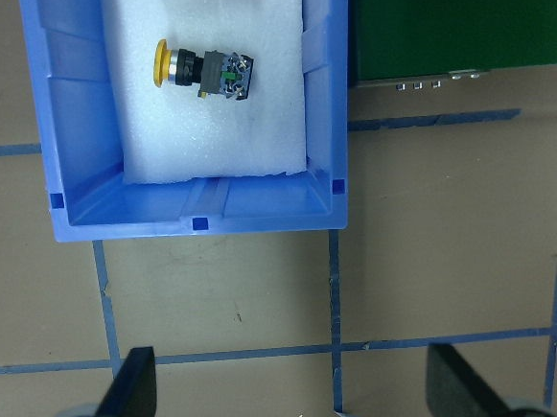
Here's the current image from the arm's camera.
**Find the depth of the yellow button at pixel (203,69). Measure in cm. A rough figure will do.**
36 cm

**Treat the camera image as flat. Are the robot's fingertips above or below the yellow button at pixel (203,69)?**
Below

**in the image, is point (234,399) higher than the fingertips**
No

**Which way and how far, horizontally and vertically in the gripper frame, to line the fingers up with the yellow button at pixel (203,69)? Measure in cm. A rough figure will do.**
Left by 5 cm; up by 14 cm

